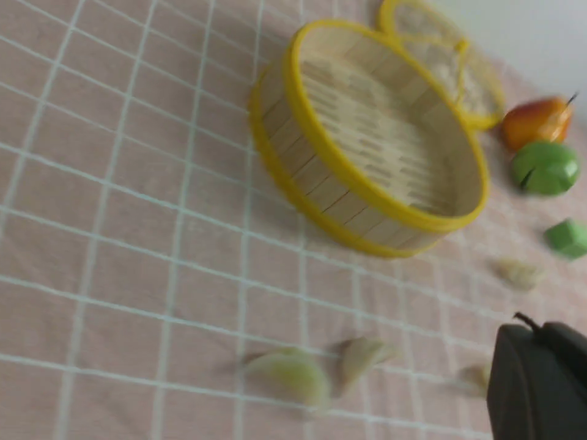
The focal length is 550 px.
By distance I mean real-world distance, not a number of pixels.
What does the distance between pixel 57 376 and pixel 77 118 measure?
0.563 ft

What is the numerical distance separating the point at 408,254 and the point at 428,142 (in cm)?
15.2

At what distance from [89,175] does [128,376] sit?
0.131m

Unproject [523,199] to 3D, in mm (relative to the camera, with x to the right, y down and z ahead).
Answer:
(302, -27, 716)

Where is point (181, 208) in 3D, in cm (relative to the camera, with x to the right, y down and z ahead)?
(-7.8, -0.8, 38.8)

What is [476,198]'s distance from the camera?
498 mm

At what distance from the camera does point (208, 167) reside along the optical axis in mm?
423

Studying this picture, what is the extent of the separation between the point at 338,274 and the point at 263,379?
122 mm

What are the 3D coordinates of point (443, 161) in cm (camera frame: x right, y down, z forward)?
(15.0, -5.9, 54.9)

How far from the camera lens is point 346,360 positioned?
0.403 m

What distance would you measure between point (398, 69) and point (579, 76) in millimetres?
511

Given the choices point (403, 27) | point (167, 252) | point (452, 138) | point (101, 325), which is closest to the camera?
point (101, 325)

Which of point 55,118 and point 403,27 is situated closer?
point 55,118

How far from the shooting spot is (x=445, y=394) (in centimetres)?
44.5

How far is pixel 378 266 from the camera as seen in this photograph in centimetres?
47.8

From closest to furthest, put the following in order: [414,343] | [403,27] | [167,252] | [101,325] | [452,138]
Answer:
1. [101,325]
2. [167,252]
3. [414,343]
4. [452,138]
5. [403,27]

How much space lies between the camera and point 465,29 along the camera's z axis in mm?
817

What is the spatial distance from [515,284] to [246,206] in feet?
1.100

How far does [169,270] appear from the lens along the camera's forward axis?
357mm

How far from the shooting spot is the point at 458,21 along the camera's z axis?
2.636 ft

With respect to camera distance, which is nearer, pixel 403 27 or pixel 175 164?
pixel 175 164

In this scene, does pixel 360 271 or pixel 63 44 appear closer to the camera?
pixel 63 44

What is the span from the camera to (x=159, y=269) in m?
0.355
